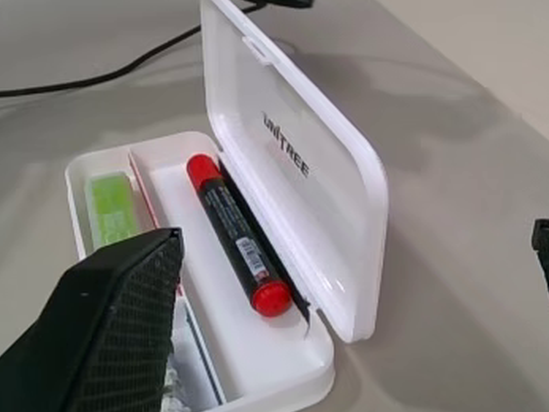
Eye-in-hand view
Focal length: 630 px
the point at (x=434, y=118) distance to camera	0.42 meters
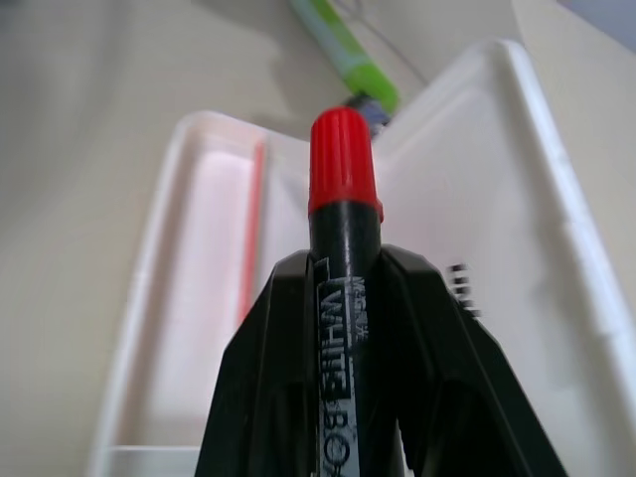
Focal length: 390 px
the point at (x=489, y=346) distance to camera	0.06 meters
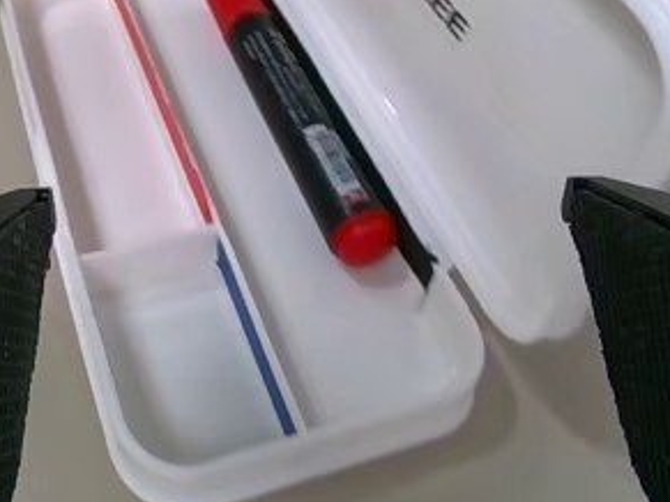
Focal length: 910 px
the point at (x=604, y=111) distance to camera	0.17 meters
